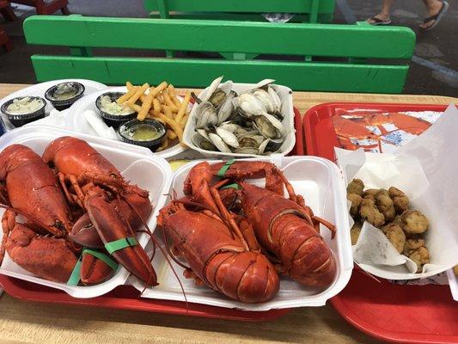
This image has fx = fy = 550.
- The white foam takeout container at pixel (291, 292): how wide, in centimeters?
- around 25.9 cm
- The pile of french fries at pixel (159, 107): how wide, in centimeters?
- around 10.8 cm
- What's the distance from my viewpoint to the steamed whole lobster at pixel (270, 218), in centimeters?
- around 62.5 cm
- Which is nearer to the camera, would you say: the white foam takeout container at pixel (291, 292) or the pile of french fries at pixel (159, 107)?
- the white foam takeout container
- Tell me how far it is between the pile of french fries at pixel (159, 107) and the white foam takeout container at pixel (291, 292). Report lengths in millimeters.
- around 369 mm
